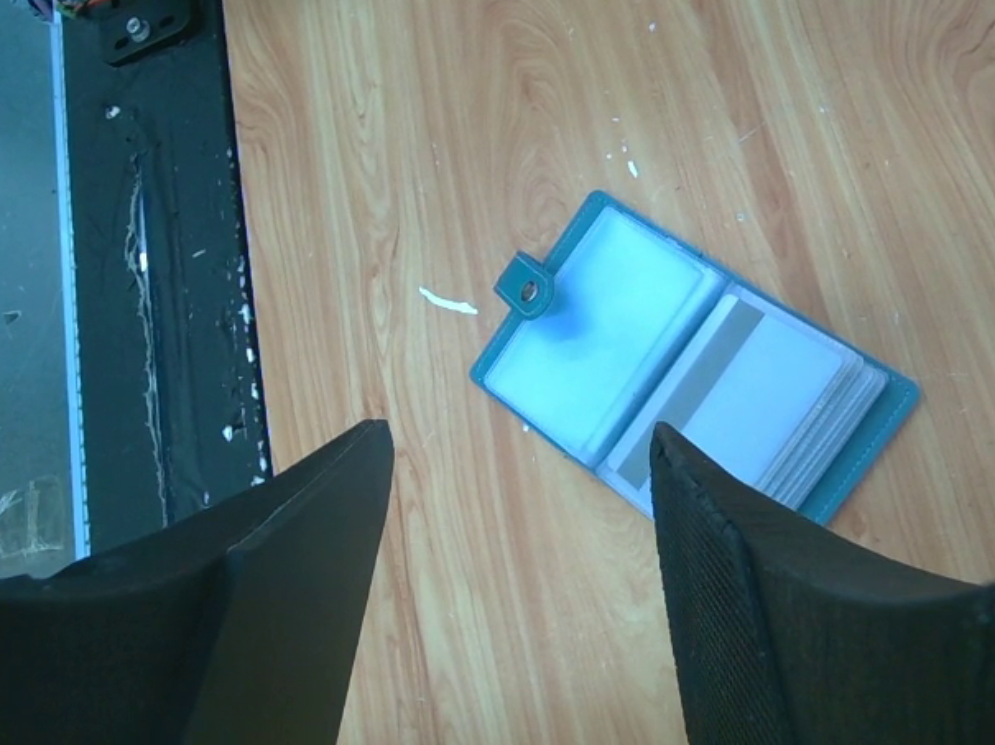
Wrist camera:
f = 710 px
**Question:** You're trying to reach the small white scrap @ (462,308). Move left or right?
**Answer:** left

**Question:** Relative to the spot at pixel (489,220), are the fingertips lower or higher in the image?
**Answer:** lower

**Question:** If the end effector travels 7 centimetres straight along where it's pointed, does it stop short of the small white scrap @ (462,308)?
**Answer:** yes

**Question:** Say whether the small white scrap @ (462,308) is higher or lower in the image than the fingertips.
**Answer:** higher

